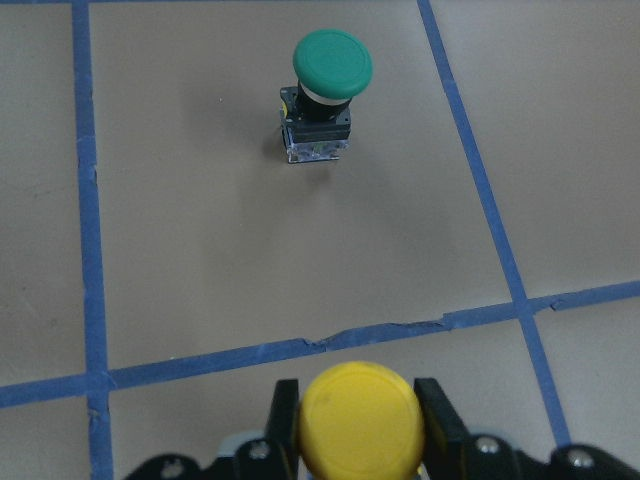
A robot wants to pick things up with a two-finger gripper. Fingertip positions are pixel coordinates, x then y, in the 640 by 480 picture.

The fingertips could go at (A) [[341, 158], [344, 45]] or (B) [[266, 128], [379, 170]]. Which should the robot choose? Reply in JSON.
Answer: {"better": "A", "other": "slips"}

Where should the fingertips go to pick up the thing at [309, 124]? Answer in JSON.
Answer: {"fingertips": [[267, 80], [378, 114]]}

